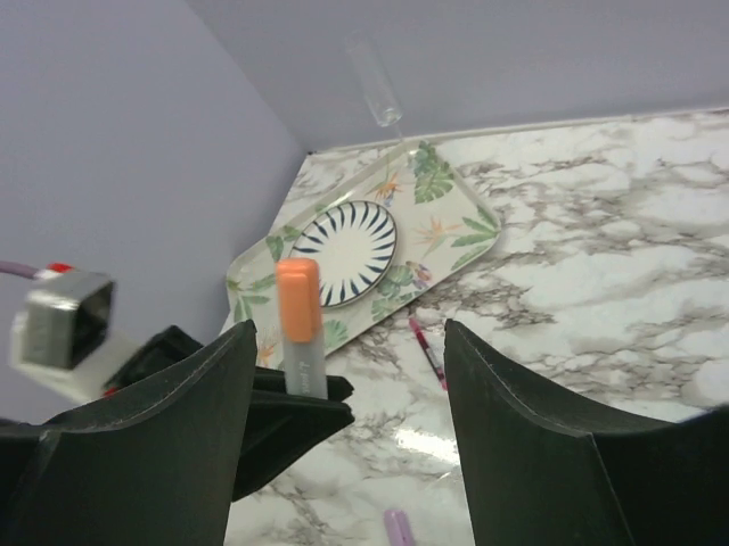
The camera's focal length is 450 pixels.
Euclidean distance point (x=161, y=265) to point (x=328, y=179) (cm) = 35
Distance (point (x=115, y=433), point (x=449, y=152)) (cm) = 76
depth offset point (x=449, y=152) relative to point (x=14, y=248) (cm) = 21
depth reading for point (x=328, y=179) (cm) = 88
